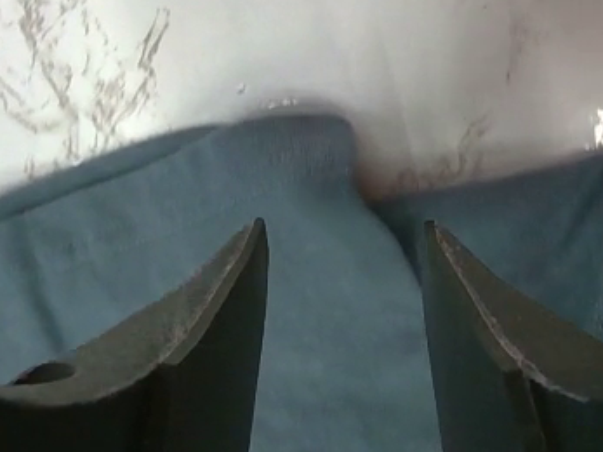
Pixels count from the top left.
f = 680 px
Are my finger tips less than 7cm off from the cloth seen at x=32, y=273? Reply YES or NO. NO
